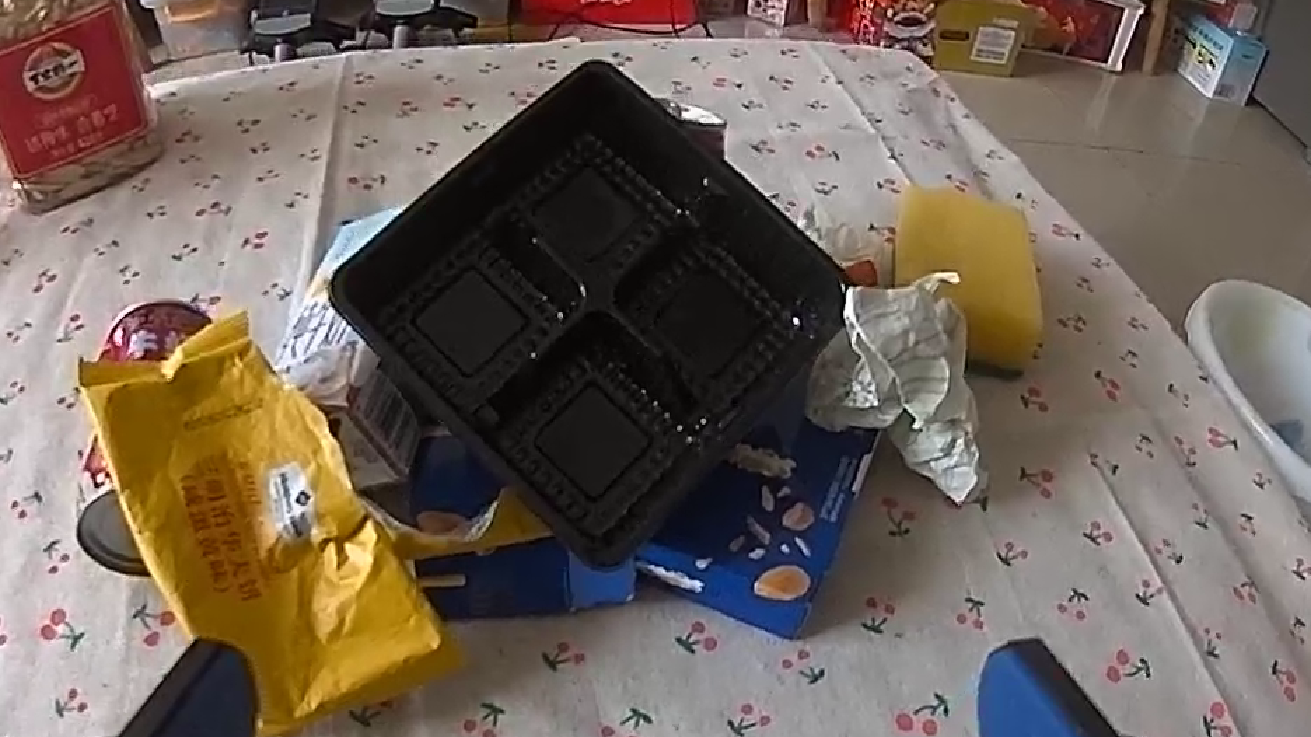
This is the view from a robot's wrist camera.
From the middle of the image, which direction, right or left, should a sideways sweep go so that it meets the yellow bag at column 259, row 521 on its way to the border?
left
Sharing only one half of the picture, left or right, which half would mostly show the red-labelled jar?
left
